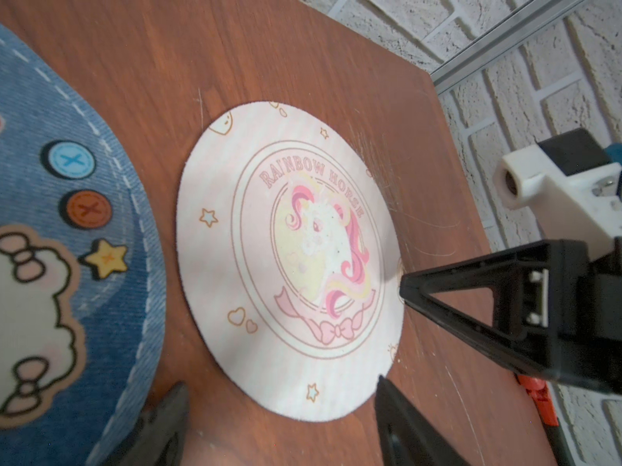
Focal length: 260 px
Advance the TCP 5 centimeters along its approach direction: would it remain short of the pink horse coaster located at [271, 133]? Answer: Yes
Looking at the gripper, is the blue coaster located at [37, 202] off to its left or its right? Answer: For the blue coaster located at [37, 202], it's left.
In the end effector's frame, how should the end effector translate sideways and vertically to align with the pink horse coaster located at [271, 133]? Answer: To center the pink horse coaster located at [271, 133] on the tool axis, the gripper moves 0.8 centimeters left and 6.9 centimeters up.
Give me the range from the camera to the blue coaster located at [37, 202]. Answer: The camera is 8.7 centimeters from the blue coaster located at [37, 202].
